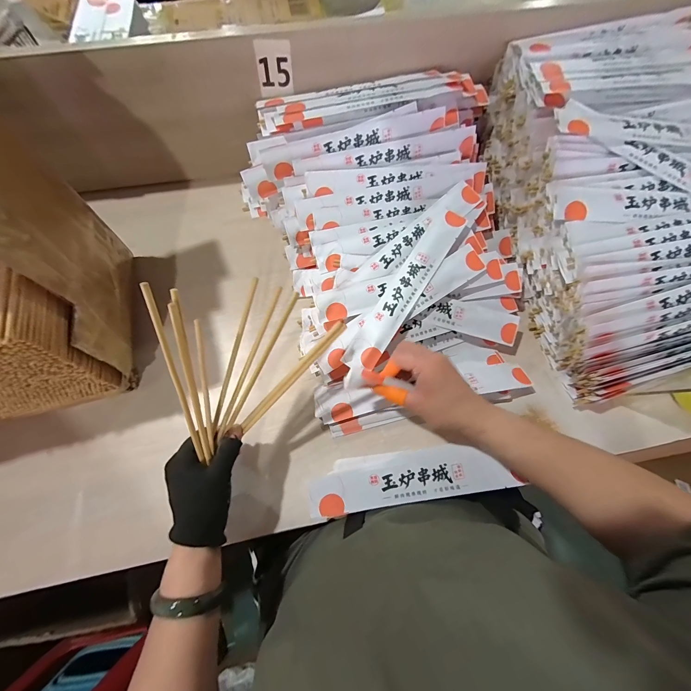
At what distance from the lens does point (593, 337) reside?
15.17 inches

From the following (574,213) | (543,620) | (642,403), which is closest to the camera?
(543,620)

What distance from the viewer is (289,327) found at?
48.9cm

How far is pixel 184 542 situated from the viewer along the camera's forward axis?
0.31 m

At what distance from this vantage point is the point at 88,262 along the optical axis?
1.288 ft

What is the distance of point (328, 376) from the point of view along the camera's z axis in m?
0.45

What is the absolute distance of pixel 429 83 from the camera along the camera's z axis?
444 mm

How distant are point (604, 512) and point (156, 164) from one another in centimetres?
78.8

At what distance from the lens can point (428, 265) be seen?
17.09 inches

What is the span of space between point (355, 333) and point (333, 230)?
0.17 metres

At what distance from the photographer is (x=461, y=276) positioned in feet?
1.43

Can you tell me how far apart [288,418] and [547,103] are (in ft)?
1.90

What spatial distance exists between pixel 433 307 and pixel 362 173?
227 mm

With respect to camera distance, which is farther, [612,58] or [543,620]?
[612,58]

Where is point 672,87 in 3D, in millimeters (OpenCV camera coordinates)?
(462, -365, 428)

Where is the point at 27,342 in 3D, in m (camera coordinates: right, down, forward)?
(-0.311, -0.002, 0.297)

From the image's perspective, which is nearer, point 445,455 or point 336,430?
point 445,455

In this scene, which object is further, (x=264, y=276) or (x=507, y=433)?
(x=264, y=276)

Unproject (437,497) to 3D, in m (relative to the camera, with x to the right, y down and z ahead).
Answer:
(0.115, 0.188, 0.377)

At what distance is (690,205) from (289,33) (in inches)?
22.65

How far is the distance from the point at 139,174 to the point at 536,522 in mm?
860

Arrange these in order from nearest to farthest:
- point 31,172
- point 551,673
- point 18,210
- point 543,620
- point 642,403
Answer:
1. point 551,673
2. point 543,620
3. point 18,210
4. point 31,172
5. point 642,403

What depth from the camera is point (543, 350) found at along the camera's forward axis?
1.527 feet
